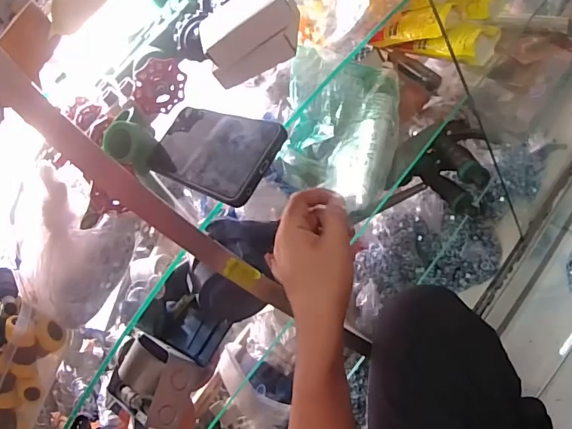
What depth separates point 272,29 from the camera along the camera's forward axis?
1.407 ft

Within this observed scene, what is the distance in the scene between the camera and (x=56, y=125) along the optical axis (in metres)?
0.278

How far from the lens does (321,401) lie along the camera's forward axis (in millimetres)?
395

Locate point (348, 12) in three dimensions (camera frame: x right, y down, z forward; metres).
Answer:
(0.078, -0.288, 0.617)

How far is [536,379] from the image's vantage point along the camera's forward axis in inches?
28.20

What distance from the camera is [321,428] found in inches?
15.66

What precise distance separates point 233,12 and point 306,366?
0.348m

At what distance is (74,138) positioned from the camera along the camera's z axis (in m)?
0.288

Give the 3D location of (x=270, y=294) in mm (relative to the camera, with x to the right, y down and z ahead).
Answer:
(-17, 77, 446)

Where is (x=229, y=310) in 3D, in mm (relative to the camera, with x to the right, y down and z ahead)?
(-65, 103, 496)

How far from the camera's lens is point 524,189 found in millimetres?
741

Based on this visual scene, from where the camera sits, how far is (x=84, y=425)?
1.939 feet

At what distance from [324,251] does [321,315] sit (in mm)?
56

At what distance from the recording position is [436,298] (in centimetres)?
51.7

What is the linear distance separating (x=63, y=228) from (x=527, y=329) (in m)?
0.786
